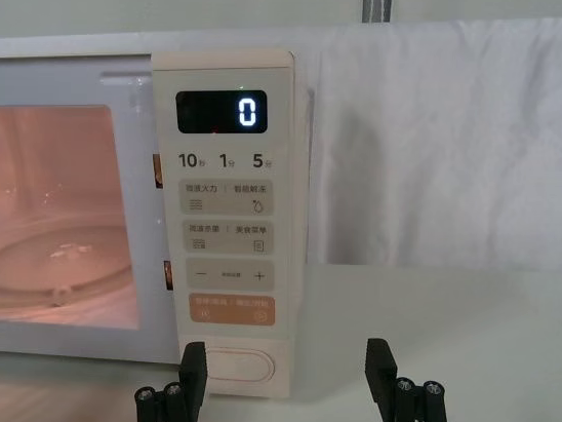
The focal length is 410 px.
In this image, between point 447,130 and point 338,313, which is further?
point 447,130

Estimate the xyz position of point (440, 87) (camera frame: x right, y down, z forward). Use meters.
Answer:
(0.210, -0.162, 0.540)

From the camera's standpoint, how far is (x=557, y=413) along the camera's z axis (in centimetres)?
30.5

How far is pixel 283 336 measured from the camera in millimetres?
278

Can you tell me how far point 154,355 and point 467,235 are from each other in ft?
1.553

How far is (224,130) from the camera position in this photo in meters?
0.234

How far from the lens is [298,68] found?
0.811 ft

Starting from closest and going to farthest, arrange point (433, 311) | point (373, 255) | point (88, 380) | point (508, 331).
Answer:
point (88, 380) → point (508, 331) → point (433, 311) → point (373, 255)

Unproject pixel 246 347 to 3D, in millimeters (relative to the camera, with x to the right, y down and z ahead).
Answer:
(-24, 96, 282)

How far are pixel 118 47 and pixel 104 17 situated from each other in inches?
8.37

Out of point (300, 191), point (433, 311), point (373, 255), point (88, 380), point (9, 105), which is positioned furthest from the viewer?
point (373, 255)

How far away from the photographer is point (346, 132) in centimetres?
56.8

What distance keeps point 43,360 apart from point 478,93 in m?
0.583

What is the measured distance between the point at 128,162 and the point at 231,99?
0.076 metres

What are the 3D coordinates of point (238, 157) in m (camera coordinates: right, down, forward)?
(-0.025, -0.031, 0.238)

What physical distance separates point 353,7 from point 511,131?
0.314 m

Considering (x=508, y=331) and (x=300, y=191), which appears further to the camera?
(x=508, y=331)

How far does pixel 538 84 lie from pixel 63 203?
2.194 ft

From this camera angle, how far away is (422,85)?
0.541 meters

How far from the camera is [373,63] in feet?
1.762

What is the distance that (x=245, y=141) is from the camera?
235 millimetres

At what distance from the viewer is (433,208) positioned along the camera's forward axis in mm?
591

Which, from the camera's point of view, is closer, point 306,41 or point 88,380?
point 88,380
